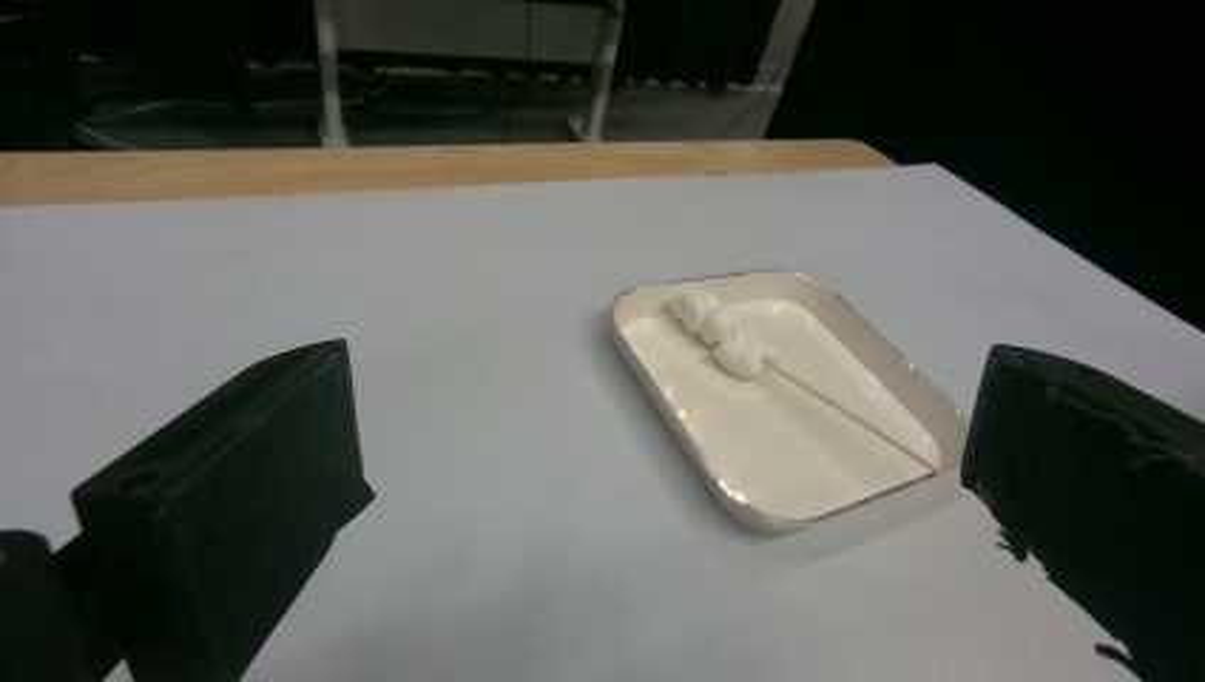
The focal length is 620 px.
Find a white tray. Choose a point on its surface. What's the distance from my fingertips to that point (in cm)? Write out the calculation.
Where the fingertips would meet: pixel (655, 382), depth ≈ 11.4 cm
White tray: pixel (791, 461), depth ≈ 28.6 cm
Ahead = object depth − fingertip depth = 28.6 − 11.4 = 17.2 cm
Right of the fingertips ≈ 7.8 cm
Down from the fingertips ≈ 4.8 cm
Straight-line distance = √(ahead² + right² + down²) = √(17.2² + 7.8² + 4.8²) = 19.5 cm
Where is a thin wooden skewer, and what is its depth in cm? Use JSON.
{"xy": [788, 376], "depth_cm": 32.7}
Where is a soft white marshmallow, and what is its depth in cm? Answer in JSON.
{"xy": [720, 322], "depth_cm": 32.6}
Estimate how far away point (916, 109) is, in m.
1.04
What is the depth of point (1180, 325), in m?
0.47
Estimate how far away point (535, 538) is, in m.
0.23
